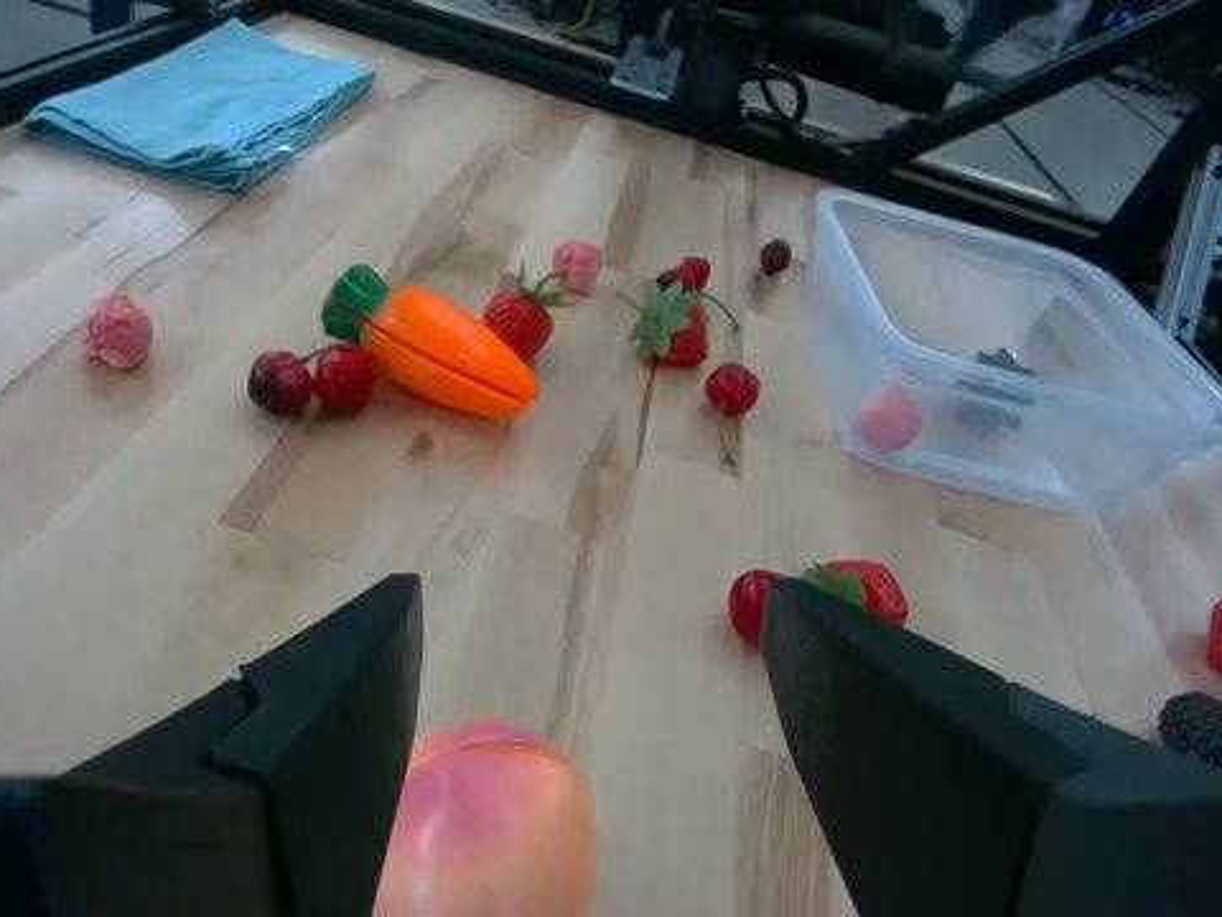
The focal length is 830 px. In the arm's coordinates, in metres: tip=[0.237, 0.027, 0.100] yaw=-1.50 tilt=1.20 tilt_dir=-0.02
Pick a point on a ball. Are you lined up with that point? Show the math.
Ball: pixel (482, 816)
Going straight down, the gripper lands at: (466, 903)
Error right in the picture ≈ 0.002 m
Error up in the picture ≈ 0.017 m
Picture right, in the arm's axes = (cos(yaw), sin(yaw)) = (cos(-1.50), sin(-1.50)) = (0.071, -0.997)
Picture up, in the arm's axes = (-sin(yaw), cos(yaw)) = (0.997, 0.071)
Move = error right · picture right + error up · picture up = 0.002 · (0.071, -0.997) + 0.017 · (0.997, 0.071) = (0.017, -0.001) m
Target = tip + move = (0.237, 0.027) + (0.017, -0.001) = (0.254, 0.026) m
Distance to move = √(0.017² + (-0.001)²) = 0.017 m
Lined up (within 0.02 m)? 0.017 < 0.02, so yes
